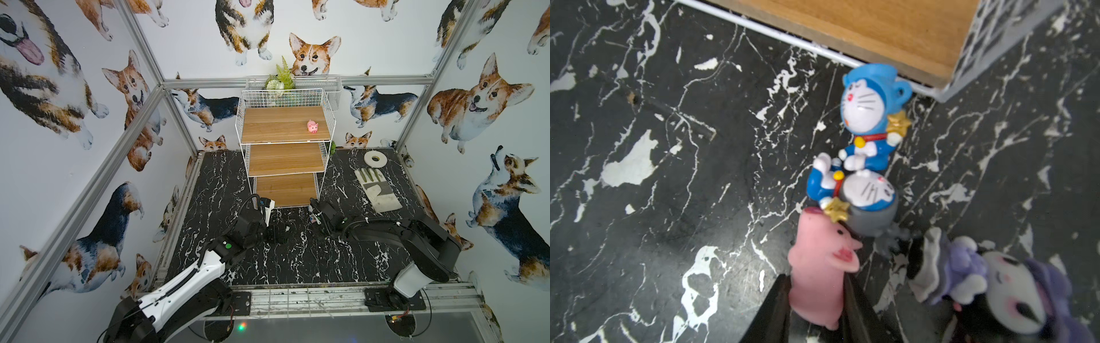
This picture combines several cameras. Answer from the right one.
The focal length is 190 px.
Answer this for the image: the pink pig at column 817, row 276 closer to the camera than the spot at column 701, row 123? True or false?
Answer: true
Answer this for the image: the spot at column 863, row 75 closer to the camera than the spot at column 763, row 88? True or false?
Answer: true
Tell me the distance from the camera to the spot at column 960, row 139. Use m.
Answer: Roughly 0.109 m.
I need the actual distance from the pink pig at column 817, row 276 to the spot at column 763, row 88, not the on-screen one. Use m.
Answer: 0.102 m
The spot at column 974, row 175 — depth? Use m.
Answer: Looks like 0.107 m.
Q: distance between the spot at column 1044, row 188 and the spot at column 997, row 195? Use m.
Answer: Estimated: 0.025 m.
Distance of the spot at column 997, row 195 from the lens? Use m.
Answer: Roughly 0.106 m from the viewpoint.
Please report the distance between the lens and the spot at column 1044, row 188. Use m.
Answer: Maybe 0.105 m.
